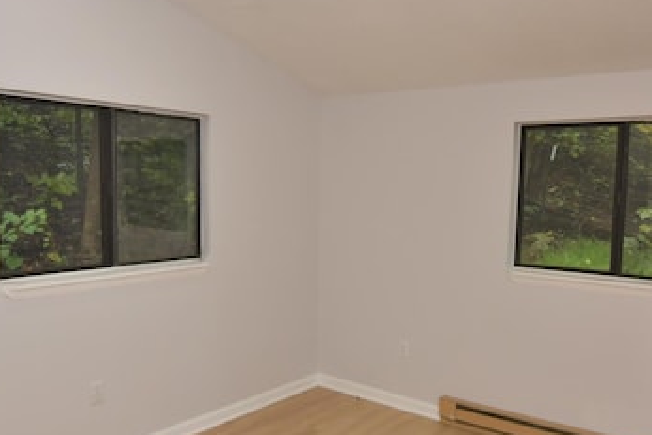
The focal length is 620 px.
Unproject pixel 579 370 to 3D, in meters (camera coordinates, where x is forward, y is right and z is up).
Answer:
(3.42, 1.45, -0.87)

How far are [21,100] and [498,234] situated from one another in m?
2.64

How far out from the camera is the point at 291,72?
4.25 meters

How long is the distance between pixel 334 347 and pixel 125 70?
241 centimetres

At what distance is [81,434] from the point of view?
3.20 m

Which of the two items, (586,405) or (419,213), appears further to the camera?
(419,213)

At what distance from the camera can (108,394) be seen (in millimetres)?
3316

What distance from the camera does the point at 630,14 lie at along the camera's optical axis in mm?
2716

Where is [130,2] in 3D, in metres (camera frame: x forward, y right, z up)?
(3.31, -0.98, 1.08)

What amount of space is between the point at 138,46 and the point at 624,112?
259 cm

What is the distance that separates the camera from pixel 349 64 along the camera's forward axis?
12.8 feet

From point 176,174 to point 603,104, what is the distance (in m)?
2.46

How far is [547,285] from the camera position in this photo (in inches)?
140

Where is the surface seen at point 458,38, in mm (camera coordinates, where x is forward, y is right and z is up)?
(3270, 699, 930)

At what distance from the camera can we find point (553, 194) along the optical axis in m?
3.66

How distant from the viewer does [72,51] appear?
121 inches

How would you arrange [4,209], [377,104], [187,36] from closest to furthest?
[4,209], [187,36], [377,104]

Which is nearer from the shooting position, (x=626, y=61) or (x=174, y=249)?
(x=626, y=61)

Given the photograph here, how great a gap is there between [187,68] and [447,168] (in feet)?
5.48

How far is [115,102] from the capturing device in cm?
331

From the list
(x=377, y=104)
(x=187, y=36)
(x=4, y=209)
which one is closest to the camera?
(x=4, y=209)

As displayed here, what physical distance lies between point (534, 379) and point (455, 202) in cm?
119

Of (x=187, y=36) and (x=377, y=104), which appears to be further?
(x=377, y=104)
